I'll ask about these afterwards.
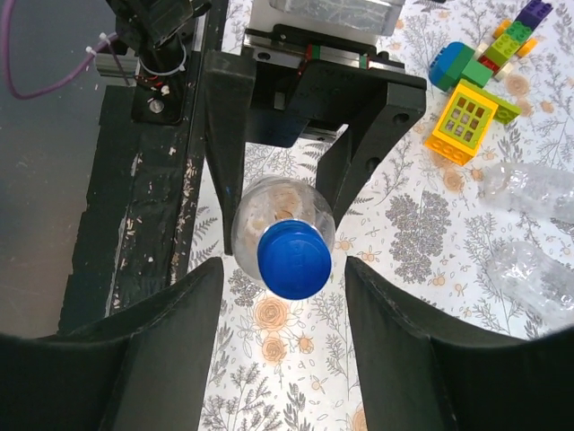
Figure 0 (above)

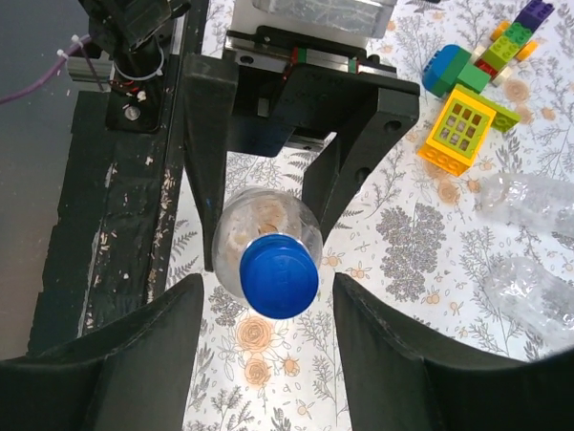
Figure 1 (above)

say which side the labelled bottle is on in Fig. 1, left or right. Right
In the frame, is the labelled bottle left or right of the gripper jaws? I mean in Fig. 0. Right
